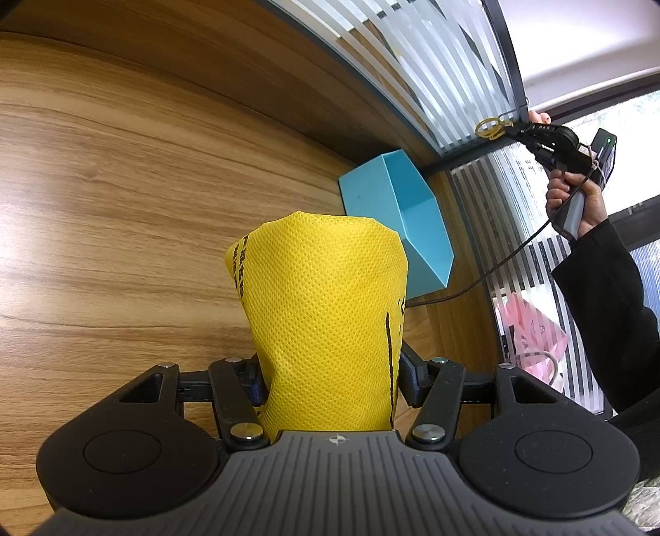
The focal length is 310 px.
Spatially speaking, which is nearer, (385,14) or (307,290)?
(307,290)

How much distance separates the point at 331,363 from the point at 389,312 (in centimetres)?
3.0

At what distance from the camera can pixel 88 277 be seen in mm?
170

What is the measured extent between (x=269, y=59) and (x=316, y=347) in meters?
0.348

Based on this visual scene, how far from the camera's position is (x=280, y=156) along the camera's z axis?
1.307ft

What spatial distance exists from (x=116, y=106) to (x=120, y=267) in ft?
0.547

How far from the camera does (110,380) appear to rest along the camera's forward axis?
0.162 meters

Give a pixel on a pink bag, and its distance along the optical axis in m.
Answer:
(532,338), 0.513 m

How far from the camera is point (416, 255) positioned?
1.437 ft

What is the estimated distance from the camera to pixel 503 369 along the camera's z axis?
0.088m

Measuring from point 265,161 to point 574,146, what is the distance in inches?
17.55

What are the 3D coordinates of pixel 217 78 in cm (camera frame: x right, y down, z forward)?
(-14.6, -23.4, 30.5)

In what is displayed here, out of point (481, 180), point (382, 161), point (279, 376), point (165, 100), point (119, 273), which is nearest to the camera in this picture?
point (279, 376)

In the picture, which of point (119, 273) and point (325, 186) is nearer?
point (119, 273)

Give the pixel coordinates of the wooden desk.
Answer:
(123, 186)

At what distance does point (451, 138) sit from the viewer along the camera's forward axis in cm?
54.8

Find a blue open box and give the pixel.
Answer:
[408,223]

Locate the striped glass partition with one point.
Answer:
(412, 70)

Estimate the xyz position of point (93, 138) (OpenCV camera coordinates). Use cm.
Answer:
(-21.4, -11.6, 19.0)

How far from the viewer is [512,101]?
17.04 inches

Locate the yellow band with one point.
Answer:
(489,127)

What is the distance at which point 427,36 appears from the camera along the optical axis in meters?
0.302

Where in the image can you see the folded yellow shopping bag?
[325, 312]
